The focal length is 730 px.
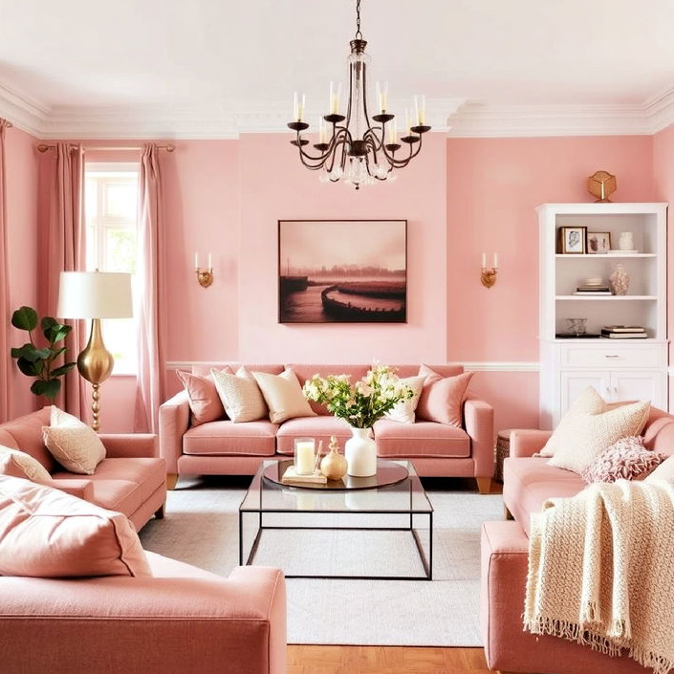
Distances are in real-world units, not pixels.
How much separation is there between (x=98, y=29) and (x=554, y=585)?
3.79 metres

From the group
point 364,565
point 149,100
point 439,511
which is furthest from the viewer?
point 149,100

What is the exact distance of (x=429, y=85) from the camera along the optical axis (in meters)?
5.31

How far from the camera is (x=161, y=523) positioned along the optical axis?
4344mm

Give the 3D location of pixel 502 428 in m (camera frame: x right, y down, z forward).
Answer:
(1.41, 0.78, 6.18)

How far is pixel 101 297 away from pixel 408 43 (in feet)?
8.45

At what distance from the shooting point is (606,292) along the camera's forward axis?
5.88m

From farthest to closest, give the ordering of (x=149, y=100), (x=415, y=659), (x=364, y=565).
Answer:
(x=149, y=100)
(x=364, y=565)
(x=415, y=659)

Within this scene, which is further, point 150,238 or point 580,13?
point 150,238

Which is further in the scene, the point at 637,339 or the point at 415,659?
the point at 637,339

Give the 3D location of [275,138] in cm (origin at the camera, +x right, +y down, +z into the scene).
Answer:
(-50, -161, 589)

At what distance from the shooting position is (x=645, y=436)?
365 cm

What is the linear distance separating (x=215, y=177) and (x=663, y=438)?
4126 millimetres

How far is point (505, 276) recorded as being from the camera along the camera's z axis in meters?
6.10

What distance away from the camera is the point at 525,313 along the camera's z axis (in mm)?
6111

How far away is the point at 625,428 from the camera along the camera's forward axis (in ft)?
12.0

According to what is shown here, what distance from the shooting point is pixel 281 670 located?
1.97 meters

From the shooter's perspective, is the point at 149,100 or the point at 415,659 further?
the point at 149,100

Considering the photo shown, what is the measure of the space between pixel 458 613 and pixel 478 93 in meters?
3.89

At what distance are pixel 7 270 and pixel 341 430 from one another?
2.68 m

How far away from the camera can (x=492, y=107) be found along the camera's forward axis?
231 inches

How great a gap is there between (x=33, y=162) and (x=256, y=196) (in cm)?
186

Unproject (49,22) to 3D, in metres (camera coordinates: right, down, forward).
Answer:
(-1.61, -1.76, 4.07)
